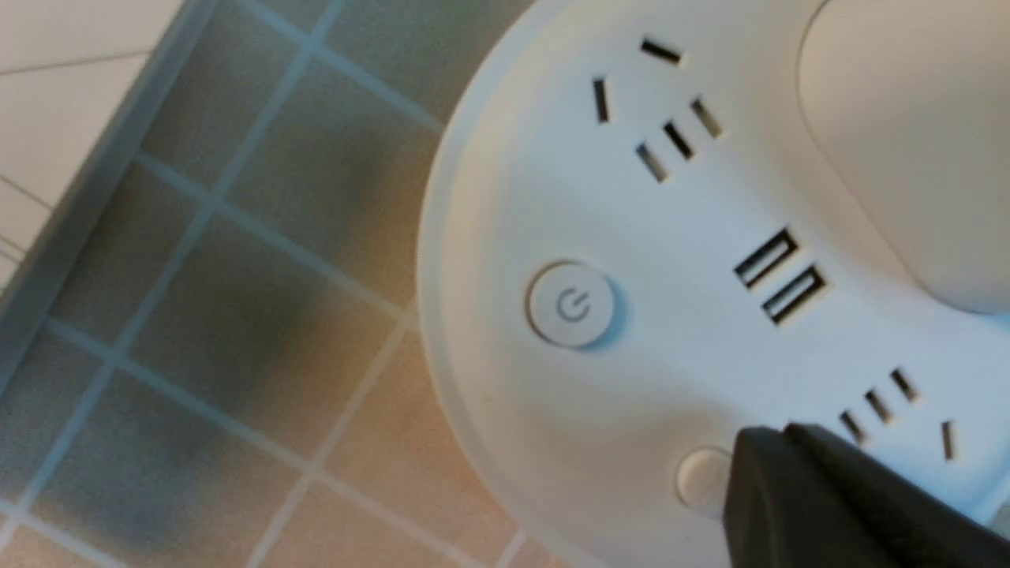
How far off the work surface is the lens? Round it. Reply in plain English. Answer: It's 6 inches up.
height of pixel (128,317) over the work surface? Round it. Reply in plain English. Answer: It's 0 inches up.
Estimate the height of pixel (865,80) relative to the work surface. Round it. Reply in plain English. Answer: It's 2 inches up.
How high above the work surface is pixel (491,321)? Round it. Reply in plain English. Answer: Its height is 1 inch.
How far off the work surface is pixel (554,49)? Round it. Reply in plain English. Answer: It's 1 inch up.
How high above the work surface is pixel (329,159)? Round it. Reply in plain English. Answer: It's 0 inches up.
